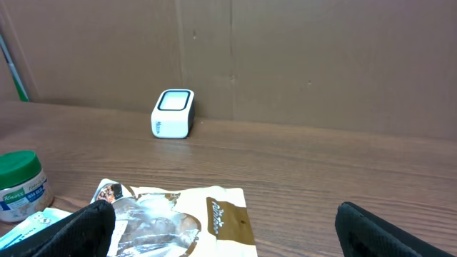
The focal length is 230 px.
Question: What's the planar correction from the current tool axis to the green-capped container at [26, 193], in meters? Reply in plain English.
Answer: In the end effector's frame, pointing the fingers straight at the green-capped container at [26, 193] calls for a shift of 0.282 metres to the left and 0.146 metres down.

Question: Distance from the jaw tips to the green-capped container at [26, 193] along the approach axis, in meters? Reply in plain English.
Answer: The axial distance from the jaws to the green-capped container is 0.181 metres.

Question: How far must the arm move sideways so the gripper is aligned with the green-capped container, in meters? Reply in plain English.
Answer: Compared with the fingertips, the green-capped container sits off to the side by 0.282 metres to the left.

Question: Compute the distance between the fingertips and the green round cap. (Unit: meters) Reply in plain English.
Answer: The gap from the gripper tips to the green round cap is around 0.367 metres.

